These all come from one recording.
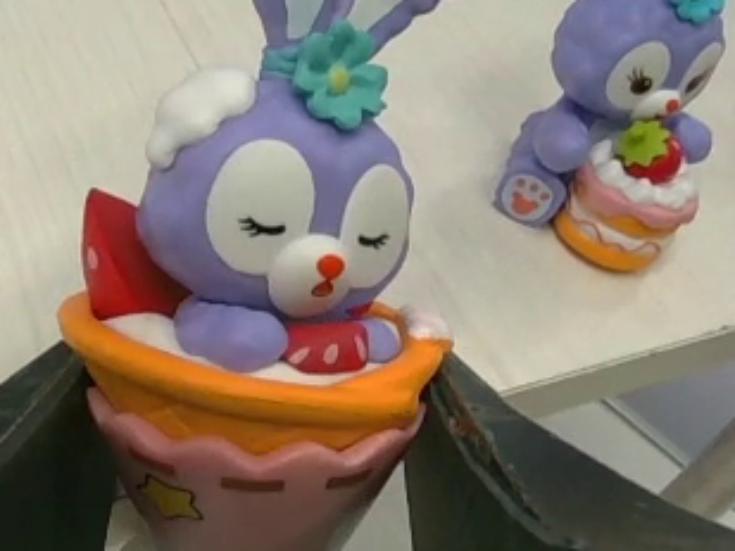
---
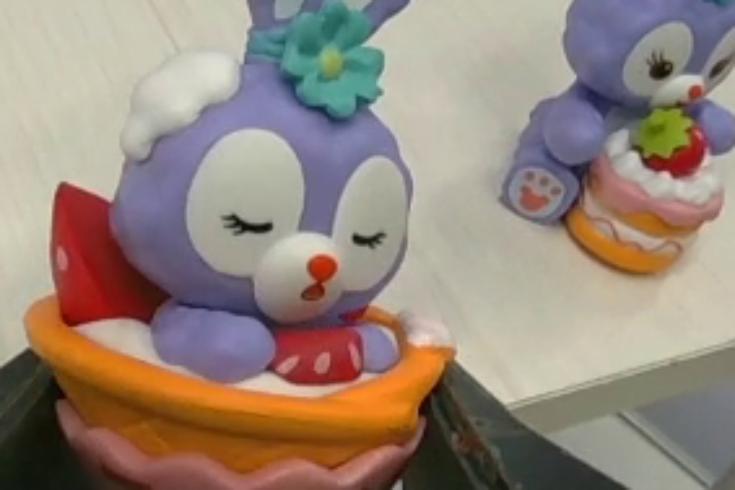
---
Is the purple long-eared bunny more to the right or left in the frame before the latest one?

right

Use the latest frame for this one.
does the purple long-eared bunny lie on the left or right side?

right

